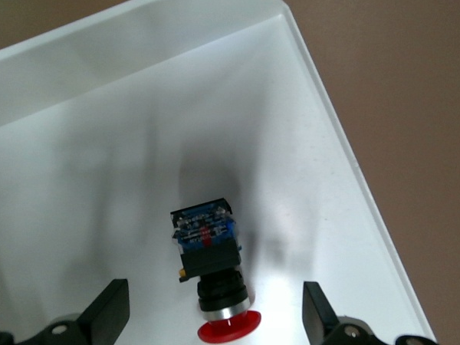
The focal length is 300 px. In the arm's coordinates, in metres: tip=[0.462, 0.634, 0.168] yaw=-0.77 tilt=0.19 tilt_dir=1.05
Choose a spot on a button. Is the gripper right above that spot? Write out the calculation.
Button: pixel (215, 271)
Where the gripper would land: (219, 286)
Error right in the image ≈ -0.003 m
Error up in the image ≈ 0.009 m
Image right, in the arm's axes = (cos(yaw), sin(yaw)) = (cos(-0.77), sin(-0.77)) = (0.718, -0.696)
Image up, in the arm's axes = (-sin(yaw), cos(yaw)) = (0.696, 0.718)
Move = error right · image right + error up · image up = -0.003 · (0.718, -0.696) + 0.009 · (0.696, 0.718) = (0.004, 0.009) m
Target = tip + move = (0.462, 0.634) + (0.004, 0.009) = (0.466, 0.643) m
Length of the move = √(0.004² + 0.009²) = 0.010 m
Lined up (within 0.02 m)? 0.010 < 0.02, so yes
